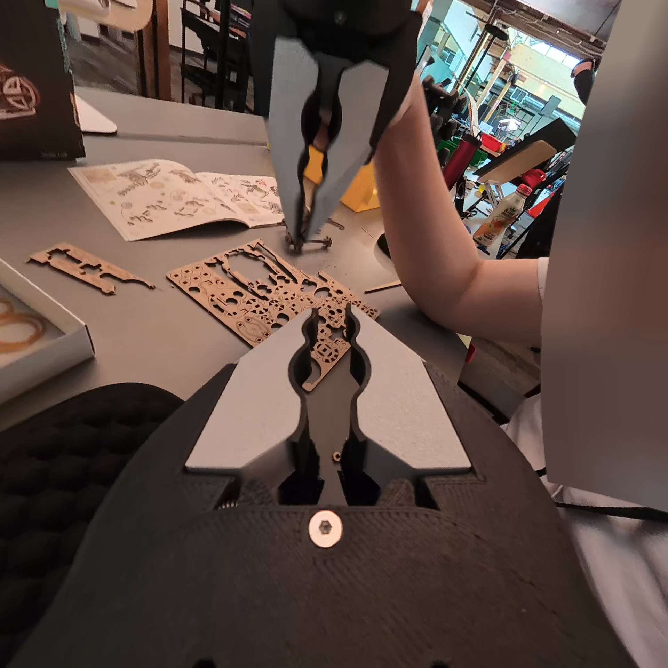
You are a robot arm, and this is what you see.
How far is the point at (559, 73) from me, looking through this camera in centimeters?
461.5 centimetres
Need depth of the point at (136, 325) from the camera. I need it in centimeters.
22.6 centimetres
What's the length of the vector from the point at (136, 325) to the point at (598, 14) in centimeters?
712.0 centimetres
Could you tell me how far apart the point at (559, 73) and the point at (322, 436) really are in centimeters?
722.5 centimetres
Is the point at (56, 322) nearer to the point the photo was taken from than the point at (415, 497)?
no
